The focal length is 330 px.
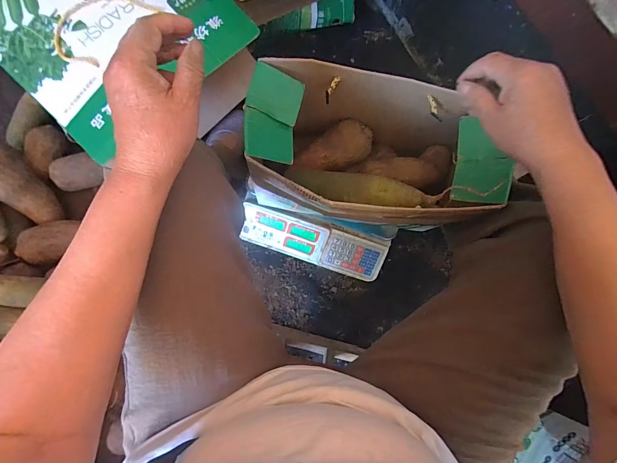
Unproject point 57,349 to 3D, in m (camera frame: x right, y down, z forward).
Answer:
(-0.167, 0.079, 0.220)

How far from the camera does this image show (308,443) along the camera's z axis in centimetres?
26.4

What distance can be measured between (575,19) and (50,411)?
0.691 m

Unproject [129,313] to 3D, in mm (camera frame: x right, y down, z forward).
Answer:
(-143, 66, 265)

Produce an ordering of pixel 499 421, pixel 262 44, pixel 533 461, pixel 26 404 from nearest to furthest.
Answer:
1. pixel 26 404
2. pixel 499 421
3. pixel 533 461
4. pixel 262 44

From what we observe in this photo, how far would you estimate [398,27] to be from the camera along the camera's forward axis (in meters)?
0.786

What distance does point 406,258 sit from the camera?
2.450 feet

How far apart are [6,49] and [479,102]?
667mm

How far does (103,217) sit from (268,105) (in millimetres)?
267

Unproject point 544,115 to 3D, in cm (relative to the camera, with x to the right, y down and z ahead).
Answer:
(19.7, -9.7, 27.7)

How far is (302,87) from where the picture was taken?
447mm

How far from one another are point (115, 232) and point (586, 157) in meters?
0.368

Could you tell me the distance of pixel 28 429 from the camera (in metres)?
0.214

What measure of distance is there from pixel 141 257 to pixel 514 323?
0.366 meters

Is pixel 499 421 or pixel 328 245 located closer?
pixel 499 421

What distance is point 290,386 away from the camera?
1.108 ft

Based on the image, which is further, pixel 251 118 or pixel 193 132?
pixel 251 118

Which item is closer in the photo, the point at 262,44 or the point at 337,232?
the point at 337,232

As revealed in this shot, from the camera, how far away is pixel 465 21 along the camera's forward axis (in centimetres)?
63.5

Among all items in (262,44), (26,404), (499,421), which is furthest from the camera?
(262,44)

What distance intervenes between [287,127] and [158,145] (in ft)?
0.775

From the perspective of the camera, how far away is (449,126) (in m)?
0.537

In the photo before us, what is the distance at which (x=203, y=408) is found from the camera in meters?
0.332
